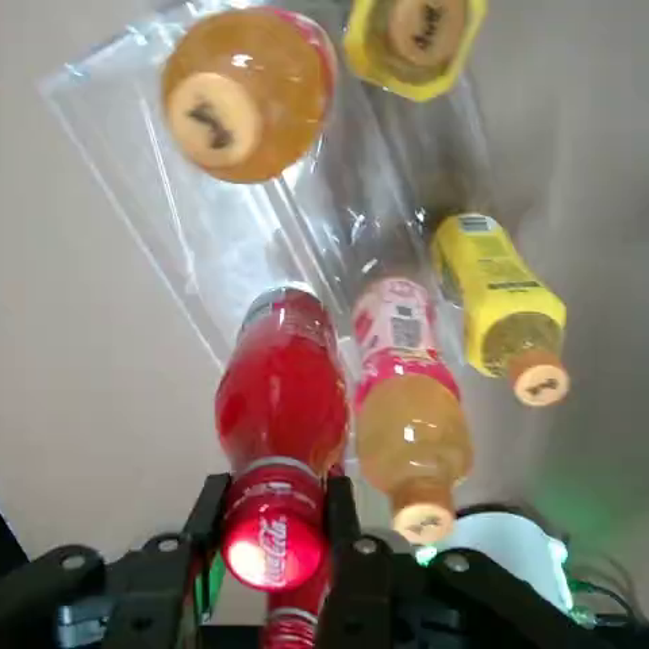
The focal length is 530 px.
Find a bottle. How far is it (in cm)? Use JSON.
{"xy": [281, 392], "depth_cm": 18.4}
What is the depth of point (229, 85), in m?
0.16
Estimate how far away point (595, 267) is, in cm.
48.5
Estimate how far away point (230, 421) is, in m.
0.18
